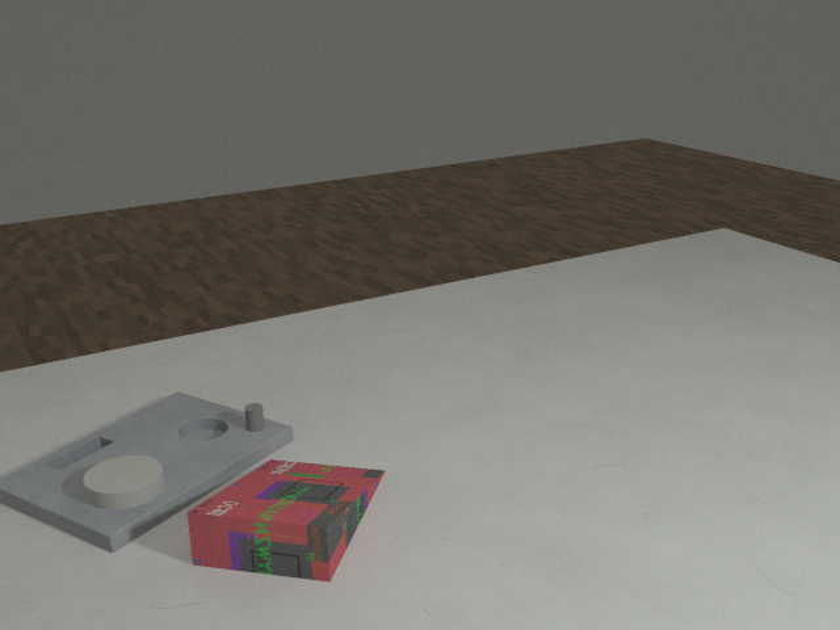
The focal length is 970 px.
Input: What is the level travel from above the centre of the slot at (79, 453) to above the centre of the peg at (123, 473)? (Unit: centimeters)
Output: 6
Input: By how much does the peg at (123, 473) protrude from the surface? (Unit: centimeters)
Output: 1
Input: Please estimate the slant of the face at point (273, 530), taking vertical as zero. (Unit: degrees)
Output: 0
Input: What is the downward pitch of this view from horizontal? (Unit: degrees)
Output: 21
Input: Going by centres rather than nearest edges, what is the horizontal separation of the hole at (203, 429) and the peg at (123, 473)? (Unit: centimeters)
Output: 8
